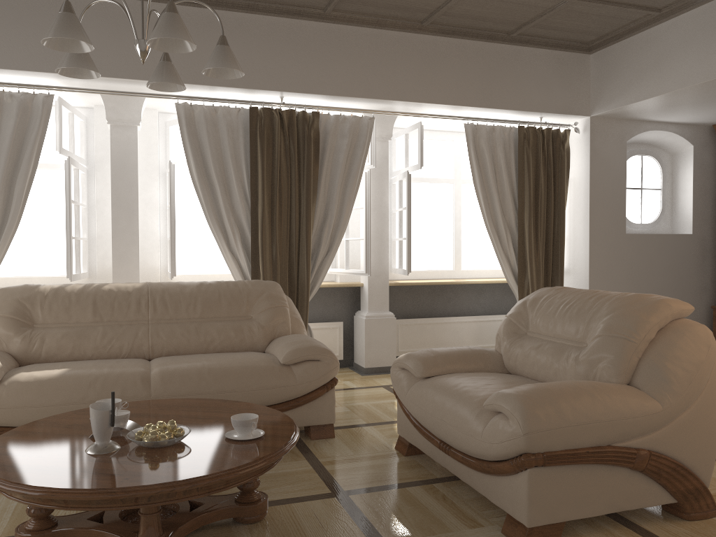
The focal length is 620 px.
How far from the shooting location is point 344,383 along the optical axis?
513cm

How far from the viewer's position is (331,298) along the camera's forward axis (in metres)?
5.79

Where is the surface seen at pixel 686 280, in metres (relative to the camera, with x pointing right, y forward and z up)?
(3.19, 6.02, -0.12)

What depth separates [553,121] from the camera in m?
5.80

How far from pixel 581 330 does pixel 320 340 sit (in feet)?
10.3

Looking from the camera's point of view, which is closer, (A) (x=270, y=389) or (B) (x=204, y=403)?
(B) (x=204, y=403)

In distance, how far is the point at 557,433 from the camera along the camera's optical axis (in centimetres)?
228

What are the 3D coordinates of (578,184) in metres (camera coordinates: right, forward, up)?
(2.05, 5.76, 0.78)

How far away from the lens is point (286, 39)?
184 inches

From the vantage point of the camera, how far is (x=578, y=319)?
2914 mm

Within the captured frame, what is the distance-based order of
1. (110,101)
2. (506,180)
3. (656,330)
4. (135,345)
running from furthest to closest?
(506,180) > (110,101) > (135,345) > (656,330)

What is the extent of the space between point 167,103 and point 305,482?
3.43m

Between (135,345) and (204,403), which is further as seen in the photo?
(135,345)

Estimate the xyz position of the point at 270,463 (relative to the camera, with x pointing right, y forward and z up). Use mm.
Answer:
(-304, 2147, -677)

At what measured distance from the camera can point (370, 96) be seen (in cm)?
491

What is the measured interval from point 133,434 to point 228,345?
1622mm

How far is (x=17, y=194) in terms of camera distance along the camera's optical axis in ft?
14.0

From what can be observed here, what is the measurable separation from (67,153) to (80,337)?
1.71 metres

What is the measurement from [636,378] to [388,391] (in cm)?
248

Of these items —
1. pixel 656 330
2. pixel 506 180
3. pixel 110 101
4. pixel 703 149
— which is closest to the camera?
pixel 656 330

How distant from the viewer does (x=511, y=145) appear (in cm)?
555

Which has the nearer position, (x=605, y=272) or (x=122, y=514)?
(x=122, y=514)

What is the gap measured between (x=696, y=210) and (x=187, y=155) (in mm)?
4776
